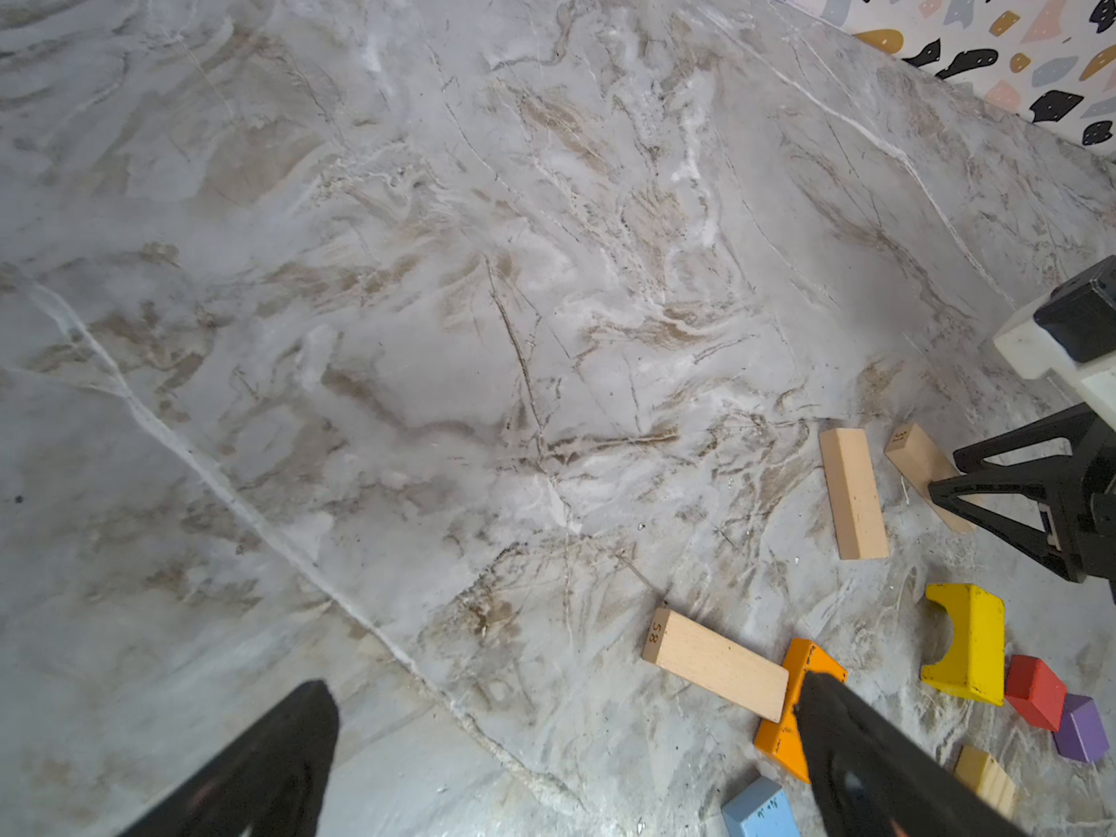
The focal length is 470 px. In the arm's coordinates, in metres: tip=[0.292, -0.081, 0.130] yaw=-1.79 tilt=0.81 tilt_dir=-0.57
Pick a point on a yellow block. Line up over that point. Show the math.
Yellow block: pixel (970, 672)
Spot straight below the gripper: (465, 645)
Gap right in the image ≈ 0.281 m
Gap up in the image ≈ -0.021 m
Image right, in the arm's axes = (cos(yaw), sin(yaw)) = (cos(-1.79), sin(-1.79)) = (-0.217, -0.976)
Image up, in the arm's axes = (-sin(yaw), cos(yaw)) = (0.976, -0.217)
Move = gap right × image right + gap up × image up = 0.281 × (-0.217, -0.976) + (-0.021) × (0.976, -0.217) = (-0.081, -0.270) m
New position = tip + move = (0.292, -0.081) + (-0.081, -0.270) = (0.211, -0.351) m
Distance to move = √((-0.081)² + (-0.270)²) = 0.282 m
Lined up already (within 0.02 m)? 0.282 ≥ 0.02, so no
